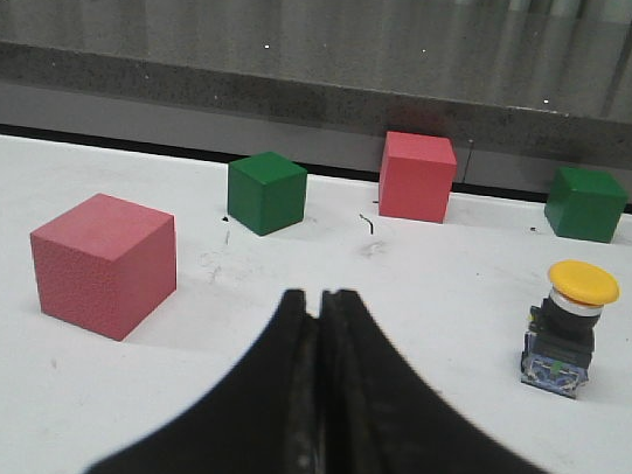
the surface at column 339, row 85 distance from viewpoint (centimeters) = 53.4
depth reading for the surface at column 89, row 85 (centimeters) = 55.9
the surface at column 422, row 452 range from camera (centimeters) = 6.4
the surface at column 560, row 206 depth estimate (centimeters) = 51.6
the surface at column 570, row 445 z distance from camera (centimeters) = 32.0
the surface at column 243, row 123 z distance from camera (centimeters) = 56.5
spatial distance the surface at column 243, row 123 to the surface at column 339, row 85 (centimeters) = 10.4
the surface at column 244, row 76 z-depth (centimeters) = 53.7
